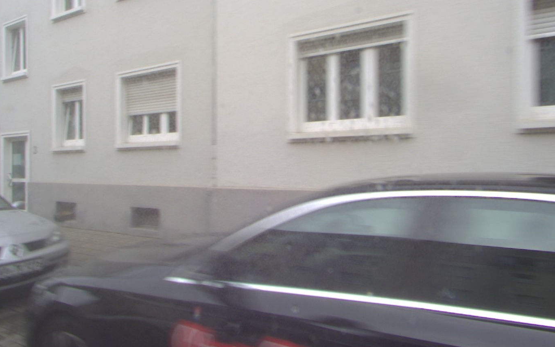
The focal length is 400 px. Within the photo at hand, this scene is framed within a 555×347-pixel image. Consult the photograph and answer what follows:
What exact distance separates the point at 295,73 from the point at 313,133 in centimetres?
94

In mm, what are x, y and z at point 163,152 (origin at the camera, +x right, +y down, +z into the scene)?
(-2251, -392, 7759)

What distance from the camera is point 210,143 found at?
23.6 ft

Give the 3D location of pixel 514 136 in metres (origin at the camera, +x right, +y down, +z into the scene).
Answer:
(2.75, -0.41, 4.81)

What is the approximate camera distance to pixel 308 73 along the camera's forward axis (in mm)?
6302

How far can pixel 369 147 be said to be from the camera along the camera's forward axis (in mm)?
5620

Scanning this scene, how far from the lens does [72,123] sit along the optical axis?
9.91 m

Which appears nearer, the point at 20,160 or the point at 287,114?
the point at 287,114

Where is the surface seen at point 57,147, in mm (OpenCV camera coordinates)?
(-5320, -600, 9366)

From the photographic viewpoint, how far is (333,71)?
6075 millimetres

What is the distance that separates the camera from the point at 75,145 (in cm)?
915

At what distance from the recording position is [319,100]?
89.7 ft

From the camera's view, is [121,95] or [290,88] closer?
[290,88]

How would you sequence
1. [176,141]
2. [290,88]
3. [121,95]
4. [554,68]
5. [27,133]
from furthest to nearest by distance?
[554,68] > [27,133] > [121,95] > [176,141] > [290,88]

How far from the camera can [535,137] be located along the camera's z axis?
15.5 ft

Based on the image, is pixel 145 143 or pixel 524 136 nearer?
pixel 524 136

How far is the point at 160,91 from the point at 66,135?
11.3 feet

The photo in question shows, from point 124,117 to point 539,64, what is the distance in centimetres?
734

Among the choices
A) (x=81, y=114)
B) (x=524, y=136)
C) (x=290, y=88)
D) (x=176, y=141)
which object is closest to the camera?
(x=524, y=136)

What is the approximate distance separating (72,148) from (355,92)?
784 inches

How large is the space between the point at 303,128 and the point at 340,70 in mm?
1006

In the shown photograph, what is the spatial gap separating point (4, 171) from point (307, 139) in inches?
381

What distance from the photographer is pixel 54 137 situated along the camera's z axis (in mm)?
9557
